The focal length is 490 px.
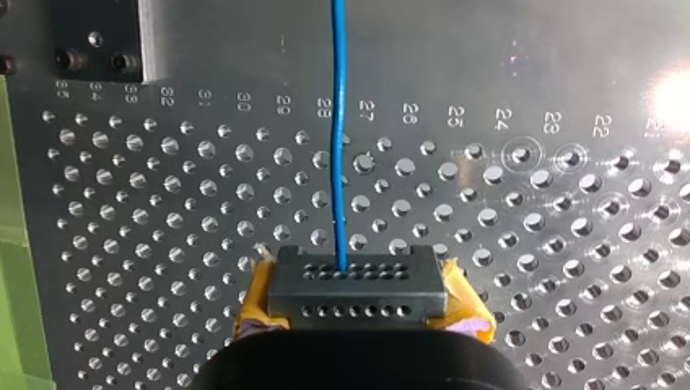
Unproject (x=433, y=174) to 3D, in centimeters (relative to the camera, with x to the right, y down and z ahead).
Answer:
(4.0, -1.6, 22.6)

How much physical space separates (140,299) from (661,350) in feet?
0.886

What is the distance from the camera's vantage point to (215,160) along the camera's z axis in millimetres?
247

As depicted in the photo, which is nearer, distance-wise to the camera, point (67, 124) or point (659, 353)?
point (659, 353)

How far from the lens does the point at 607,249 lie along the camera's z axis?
221mm

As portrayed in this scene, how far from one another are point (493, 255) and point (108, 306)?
0.220 m

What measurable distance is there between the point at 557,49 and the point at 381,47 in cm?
7.2

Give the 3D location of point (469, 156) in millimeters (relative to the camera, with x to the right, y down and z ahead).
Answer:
(55, -23, 221)

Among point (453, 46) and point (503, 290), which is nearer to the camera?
point (453, 46)

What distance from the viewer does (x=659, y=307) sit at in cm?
22.3

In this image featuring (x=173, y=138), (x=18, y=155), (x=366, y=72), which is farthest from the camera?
(x=18, y=155)

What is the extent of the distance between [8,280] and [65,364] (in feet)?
0.206

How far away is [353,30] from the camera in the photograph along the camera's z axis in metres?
0.215

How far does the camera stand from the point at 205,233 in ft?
0.854

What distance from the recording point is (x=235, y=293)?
0.268 metres

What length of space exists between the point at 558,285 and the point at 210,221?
17.7 centimetres

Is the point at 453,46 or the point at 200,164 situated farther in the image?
the point at 200,164

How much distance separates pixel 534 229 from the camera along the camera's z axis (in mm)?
224

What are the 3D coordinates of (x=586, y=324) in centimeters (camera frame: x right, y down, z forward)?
(11.3, 5.4, 23.2)

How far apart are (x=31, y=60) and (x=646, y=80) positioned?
289mm

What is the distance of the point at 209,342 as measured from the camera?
0.920ft

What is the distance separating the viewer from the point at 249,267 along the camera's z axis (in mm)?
263

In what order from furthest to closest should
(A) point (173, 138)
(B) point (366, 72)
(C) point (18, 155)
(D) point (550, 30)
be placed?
1. (C) point (18, 155)
2. (A) point (173, 138)
3. (B) point (366, 72)
4. (D) point (550, 30)
